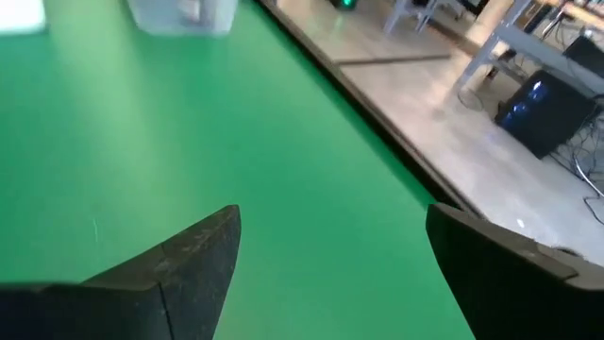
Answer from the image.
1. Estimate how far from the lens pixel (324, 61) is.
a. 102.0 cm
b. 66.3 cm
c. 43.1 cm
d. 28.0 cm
c
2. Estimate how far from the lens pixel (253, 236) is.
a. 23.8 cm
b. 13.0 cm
a
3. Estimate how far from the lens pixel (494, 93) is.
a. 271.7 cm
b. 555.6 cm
a
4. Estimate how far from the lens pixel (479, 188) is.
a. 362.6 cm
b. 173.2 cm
b
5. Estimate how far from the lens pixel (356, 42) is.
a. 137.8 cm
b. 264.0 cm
b
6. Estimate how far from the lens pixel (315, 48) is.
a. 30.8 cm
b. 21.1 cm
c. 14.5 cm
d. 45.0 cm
d
